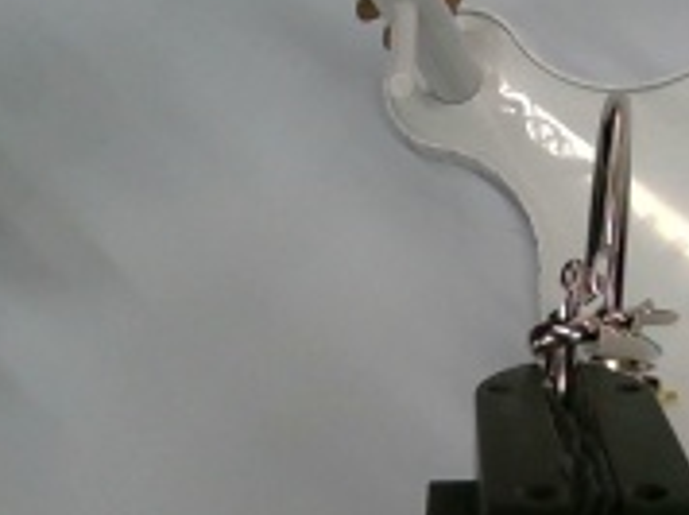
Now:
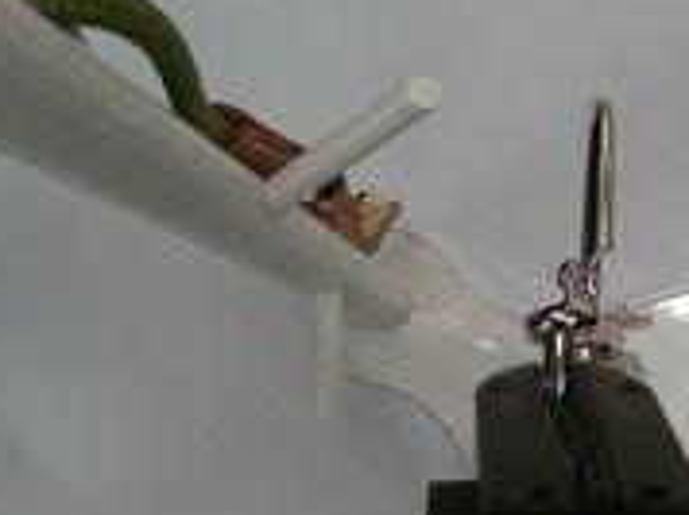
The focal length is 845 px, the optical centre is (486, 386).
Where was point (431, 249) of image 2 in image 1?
[503, 31]
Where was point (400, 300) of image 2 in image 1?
[470, 75]
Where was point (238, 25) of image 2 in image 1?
out of view
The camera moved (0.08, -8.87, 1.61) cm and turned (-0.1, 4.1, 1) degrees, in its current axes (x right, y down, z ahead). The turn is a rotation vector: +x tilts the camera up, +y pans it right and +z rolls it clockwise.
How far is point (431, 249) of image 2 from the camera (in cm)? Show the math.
Match in image 1: (503, 31)
Lens distortion: small
Corrected for the turn = (503, 31) rotated by (0.1, -4.1, -1) degrees = (436, 29)
Parallax in y = 29 − 249 = -220 px
Pixels from centre = 29 − 386 = -357 px
Depth = (focal length × move down − pixels from centre × move ahead) ÷ parallax = (845 × (-8.87) − (-357) × 1.61) ÷ (-220) = (-7495.15 − (-574.77)) ÷ (-220) = -6920.38 ÷ (-220) = 31.5 cm
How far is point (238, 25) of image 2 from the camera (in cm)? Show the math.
Match in image 1: out of view, so can't triangulate
Depth by eye ≈ 33.8 cm
